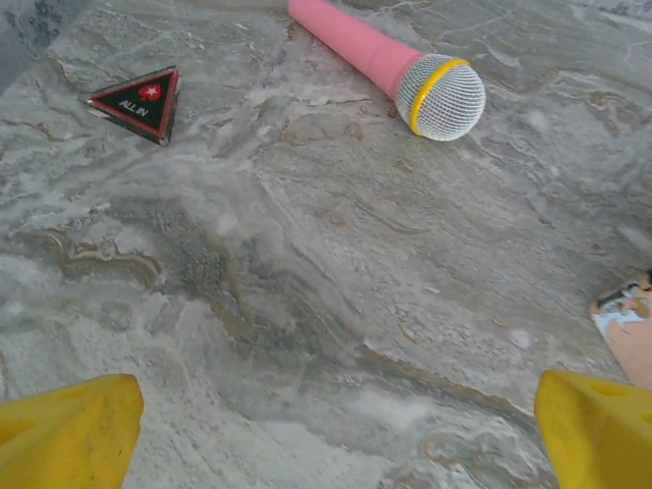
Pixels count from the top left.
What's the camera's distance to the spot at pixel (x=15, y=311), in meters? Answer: 0.203 meters.
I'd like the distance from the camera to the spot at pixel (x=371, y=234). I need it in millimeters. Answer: It's about 242 millimeters away.
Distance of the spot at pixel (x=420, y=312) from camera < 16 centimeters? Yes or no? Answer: no
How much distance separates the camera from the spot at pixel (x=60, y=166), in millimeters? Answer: Somewhere near 245 millimeters.
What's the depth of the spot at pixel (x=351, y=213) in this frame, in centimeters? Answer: Estimated at 24.8 centimeters.
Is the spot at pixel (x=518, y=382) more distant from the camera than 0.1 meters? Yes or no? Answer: yes
